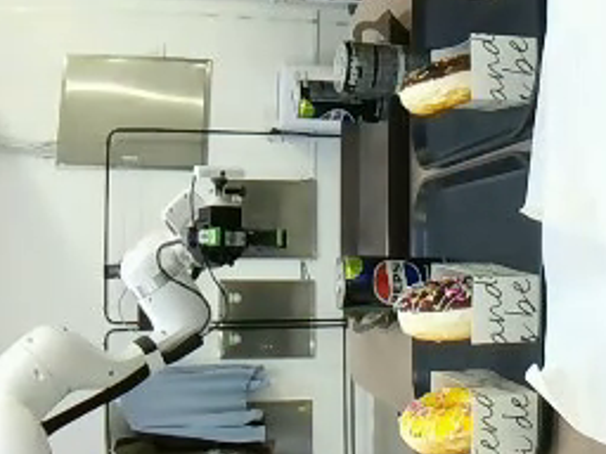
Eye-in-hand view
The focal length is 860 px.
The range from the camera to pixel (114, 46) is 4.30 meters.
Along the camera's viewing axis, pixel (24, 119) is 4.21 meters out.
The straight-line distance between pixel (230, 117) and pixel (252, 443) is 1.67 meters.
